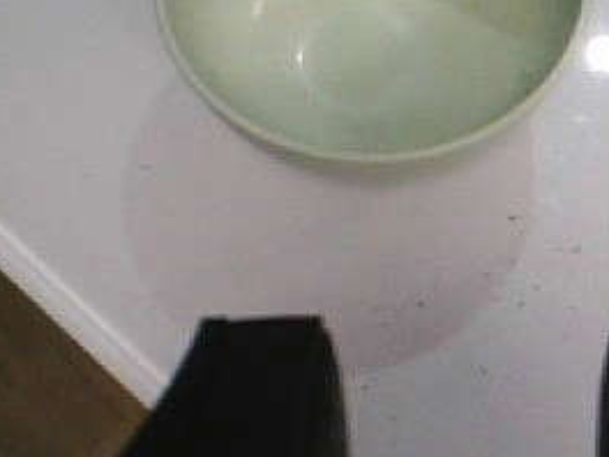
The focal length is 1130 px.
Please identify which of point (423,153) and point (58,171) is nearest the camera. Answer: point (423,153)
For point (40,444) and point (167,231), which is farther from the camera? Answer: point (40,444)
What depth does the camera see point (160,312) at? Answer: roughly 14.6 inches
What's the distance from my viewpoint to point (70,234)? Answer: roughly 15.1 inches
What's the camera's distance to point (183,188)? Answer: roughly 15.1 inches
